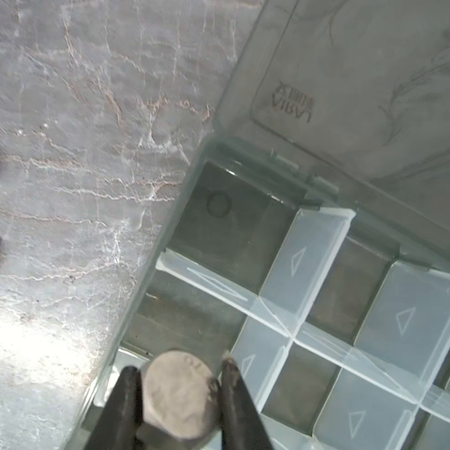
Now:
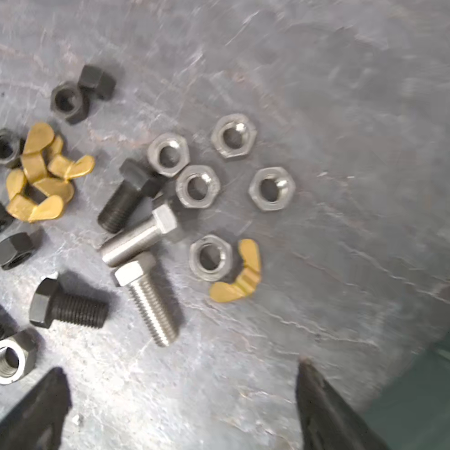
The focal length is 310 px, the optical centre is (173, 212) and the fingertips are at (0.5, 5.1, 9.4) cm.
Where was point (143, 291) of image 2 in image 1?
out of view
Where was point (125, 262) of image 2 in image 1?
out of view
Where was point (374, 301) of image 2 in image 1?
[107, 226]
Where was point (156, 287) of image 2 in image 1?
out of view
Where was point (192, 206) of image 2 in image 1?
out of view
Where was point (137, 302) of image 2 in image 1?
out of view
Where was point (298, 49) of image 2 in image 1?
out of view
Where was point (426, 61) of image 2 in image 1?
out of view
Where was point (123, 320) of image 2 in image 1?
out of view
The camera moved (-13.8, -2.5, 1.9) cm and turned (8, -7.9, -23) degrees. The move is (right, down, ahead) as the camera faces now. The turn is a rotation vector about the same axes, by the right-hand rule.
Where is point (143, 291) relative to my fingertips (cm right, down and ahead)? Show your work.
Same point in image 1: out of view, so can't triangulate
Depth ≈ 17.6 cm
Right of the camera ≈ -1.7 cm
Down from the camera ≈ 4.2 cm
From the fingertips = (right, down, depth) - fingertips = (-1.7, 4.2, 17.6) - (0.5, 5.1, 9.4) = (-2.2, -0.9, 8.2) cm
Would the fingertips close on that exact spot? no
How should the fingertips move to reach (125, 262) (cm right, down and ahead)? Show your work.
Same point in image 1: out of view, so can't triangulate
Depth ≈ 17.3 cm
Right of the camera ≈ -2.7 cm
Down from the camera ≈ 2.6 cm
From the fingertips = (right, down, depth) - fingertips = (-2.7, 2.6, 17.3) - (0.5, 5.1, 9.4) = (-3.2, -2.5, 7.9) cm
Would the fingertips close on that exact spot? no
